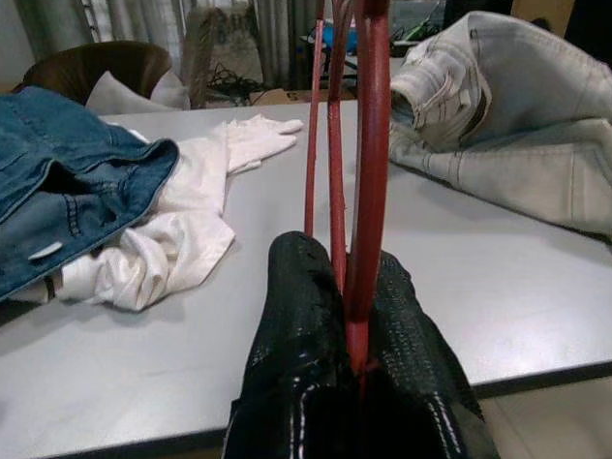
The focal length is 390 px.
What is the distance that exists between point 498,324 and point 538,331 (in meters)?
0.026

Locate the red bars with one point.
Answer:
(373,141)

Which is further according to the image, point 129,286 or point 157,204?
point 157,204

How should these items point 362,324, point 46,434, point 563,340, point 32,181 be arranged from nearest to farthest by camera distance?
point 362,324 → point 46,434 → point 563,340 → point 32,181

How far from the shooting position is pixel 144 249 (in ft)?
0.961

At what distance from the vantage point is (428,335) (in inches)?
2.41

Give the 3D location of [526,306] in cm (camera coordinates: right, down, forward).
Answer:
(16.2, 5.7, 28.7)

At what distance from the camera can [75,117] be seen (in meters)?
0.425

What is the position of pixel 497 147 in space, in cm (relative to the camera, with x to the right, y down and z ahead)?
(22.8, -9.8, 46.4)

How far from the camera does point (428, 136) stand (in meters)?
0.488

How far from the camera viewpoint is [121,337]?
0.855 ft

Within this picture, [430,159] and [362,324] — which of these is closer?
[362,324]

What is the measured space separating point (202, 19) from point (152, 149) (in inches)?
44.92

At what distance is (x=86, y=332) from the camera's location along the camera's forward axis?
0.263 metres

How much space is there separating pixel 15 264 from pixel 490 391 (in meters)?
0.325

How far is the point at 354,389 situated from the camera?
2.34 inches

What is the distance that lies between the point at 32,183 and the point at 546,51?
477mm

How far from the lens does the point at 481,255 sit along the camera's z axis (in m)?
0.342
